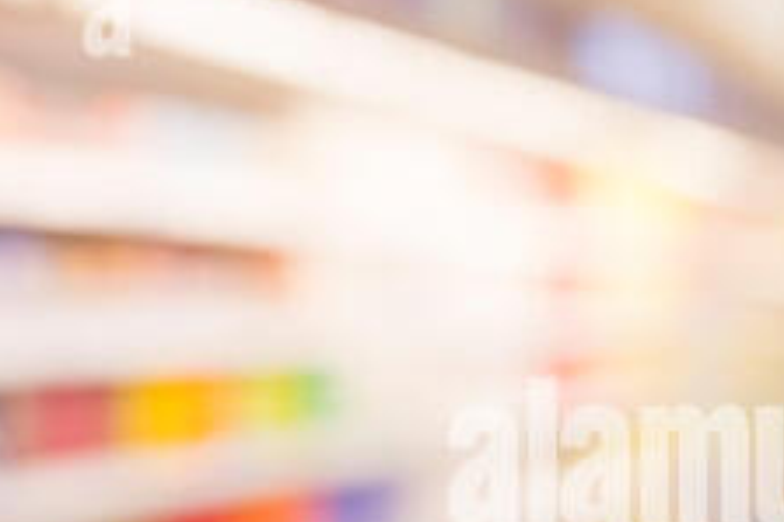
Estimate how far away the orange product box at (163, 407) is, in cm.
352.0
